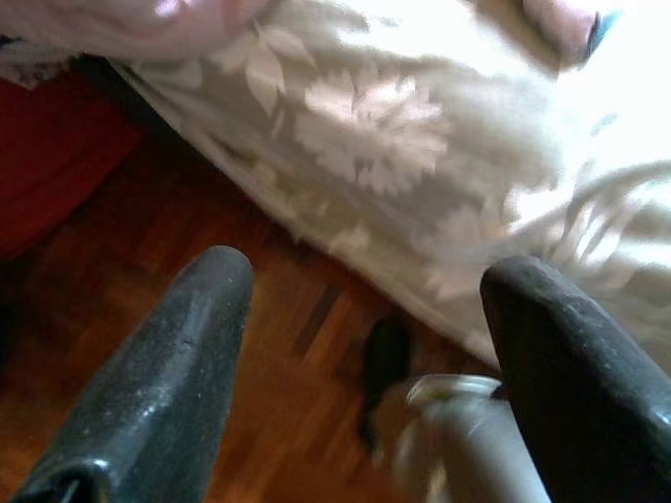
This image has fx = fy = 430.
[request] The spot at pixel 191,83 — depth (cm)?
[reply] That's 32.4 centimetres.
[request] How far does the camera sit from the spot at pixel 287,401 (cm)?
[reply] The spot at pixel 287,401 sits about 64.4 centimetres away.
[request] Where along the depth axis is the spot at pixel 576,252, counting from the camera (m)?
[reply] Looks like 0.290 metres.
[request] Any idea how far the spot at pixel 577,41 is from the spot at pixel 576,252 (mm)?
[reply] That's roughly 136 millimetres.
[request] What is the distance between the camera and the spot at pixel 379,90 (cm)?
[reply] Roughly 28.9 centimetres from the viewpoint.
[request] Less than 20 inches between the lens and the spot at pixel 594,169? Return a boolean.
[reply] true
